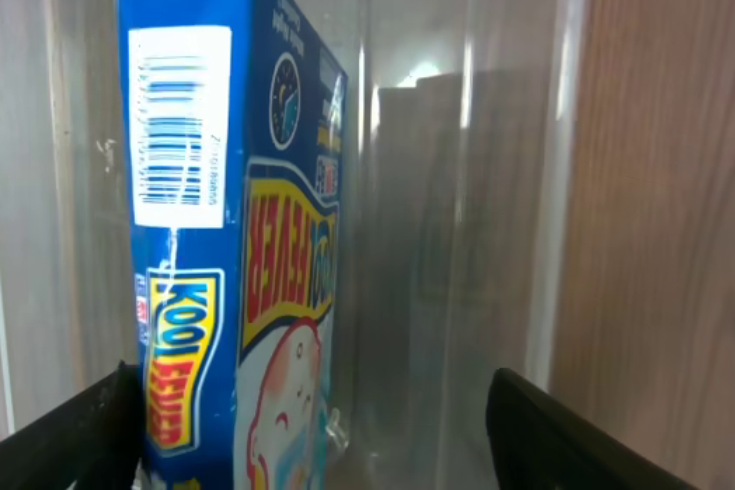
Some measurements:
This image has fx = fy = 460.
claw tip to the container near x=460, y=197 distance (centimeters):
15.2
